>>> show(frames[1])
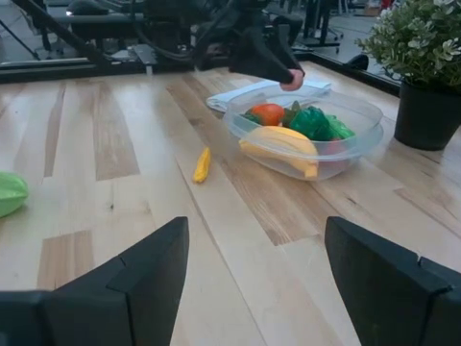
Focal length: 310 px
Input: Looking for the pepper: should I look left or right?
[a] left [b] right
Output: b
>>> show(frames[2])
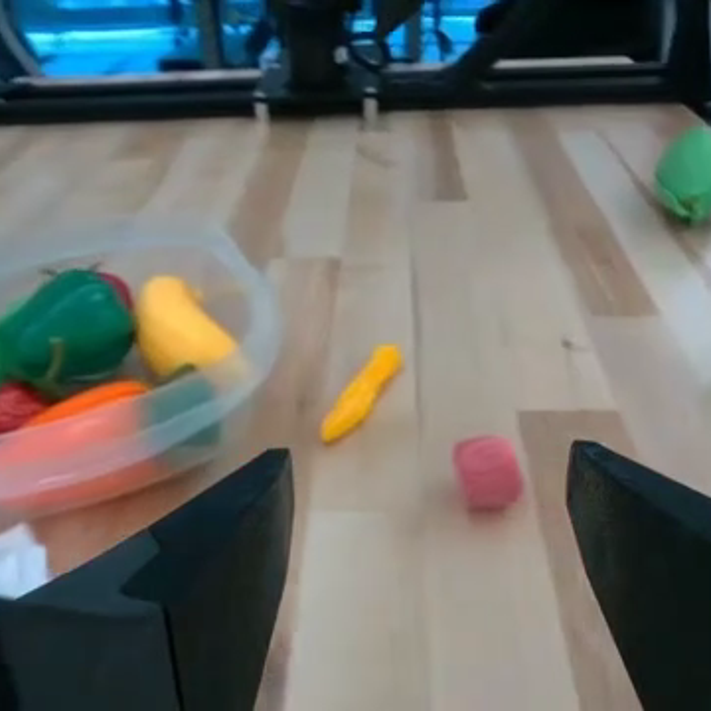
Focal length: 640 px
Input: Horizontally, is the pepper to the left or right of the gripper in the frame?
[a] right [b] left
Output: b
